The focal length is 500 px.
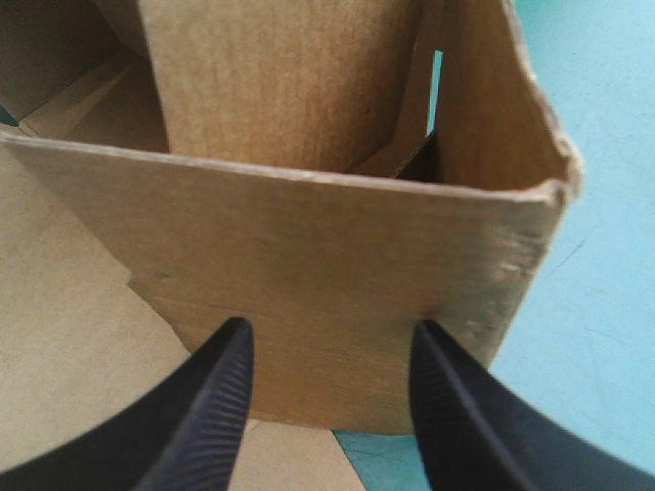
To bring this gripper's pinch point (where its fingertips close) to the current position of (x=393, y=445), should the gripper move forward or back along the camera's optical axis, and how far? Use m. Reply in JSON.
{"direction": "forward", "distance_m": 0.099}

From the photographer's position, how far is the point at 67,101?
1.156ft

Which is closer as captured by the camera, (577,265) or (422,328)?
(422,328)

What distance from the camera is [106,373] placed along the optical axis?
253 mm

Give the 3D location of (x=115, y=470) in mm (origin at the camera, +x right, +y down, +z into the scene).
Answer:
(-26, 30, 62)

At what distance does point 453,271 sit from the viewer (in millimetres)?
105

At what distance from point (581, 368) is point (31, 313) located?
0.279 meters

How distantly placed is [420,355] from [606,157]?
0.229 meters

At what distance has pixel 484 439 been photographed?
7.3 centimetres

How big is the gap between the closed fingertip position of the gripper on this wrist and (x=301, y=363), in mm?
51

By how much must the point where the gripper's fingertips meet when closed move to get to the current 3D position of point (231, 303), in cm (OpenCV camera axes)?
(-2.8, -0.9, 1.9)

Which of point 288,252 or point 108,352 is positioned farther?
point 108,352

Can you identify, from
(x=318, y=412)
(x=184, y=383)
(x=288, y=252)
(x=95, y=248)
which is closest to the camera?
(x=184, y=383)

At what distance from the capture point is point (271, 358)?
0.170m

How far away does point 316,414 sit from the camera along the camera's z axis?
8.45 inches

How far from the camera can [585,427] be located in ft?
0.713

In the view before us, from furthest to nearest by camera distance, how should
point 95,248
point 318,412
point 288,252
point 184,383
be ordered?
point 95,248, point 318,412, point 288,252, point 184,383

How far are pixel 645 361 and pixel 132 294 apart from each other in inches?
9.93

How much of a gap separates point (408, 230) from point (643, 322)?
0.646ft

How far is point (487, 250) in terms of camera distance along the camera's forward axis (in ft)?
0.319

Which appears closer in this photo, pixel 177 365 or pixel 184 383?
pixel 184 383

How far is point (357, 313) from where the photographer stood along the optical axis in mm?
131

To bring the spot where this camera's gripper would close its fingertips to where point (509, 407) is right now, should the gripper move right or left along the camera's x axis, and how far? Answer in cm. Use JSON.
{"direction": "right", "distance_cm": 2.8}

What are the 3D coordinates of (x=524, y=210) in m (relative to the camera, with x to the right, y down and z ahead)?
(0.034, -0.002, 0.086)

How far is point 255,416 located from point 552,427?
0.179 m

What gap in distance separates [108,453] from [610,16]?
1.261 ft

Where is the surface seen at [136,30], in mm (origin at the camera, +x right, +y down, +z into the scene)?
(-126, -127, 339)
